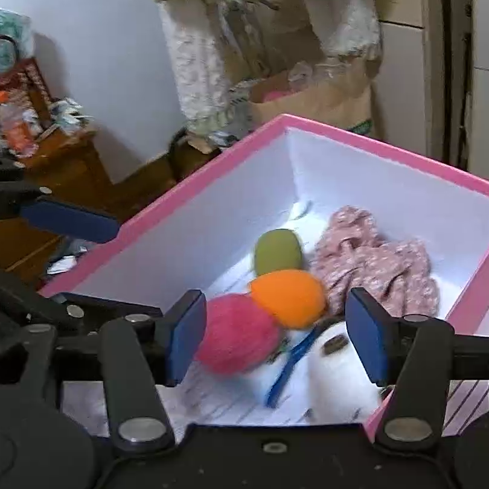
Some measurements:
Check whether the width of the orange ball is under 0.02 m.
nope
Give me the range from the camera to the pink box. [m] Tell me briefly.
The pink box sits about 0.335 m away.
